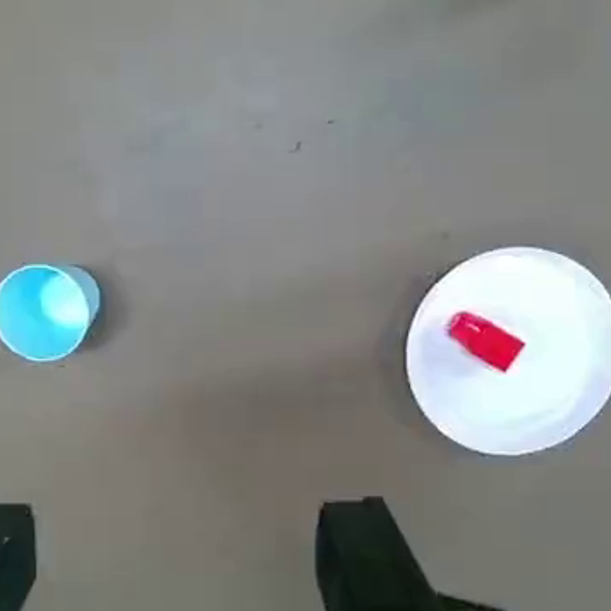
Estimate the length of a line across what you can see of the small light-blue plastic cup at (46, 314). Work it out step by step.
Actual size ≈ 8.2 cm
Edges: (46, 265), (46, 361)
Size in the image = 361 − 265 = 96 px
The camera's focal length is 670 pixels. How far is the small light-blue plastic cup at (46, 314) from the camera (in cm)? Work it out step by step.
Depth = focal length × actual size ÷ size in the image = 670 × 8.2 ÷ 96 = 57.2 cm
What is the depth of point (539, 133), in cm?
55.6
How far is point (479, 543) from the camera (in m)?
0.620
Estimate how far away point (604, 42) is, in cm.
54.1
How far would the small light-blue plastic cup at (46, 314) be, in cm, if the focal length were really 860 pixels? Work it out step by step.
Depth = focal length × actual size ÷ size in the image = 860 × 8.2 ÷ 96 = 73.5 cm
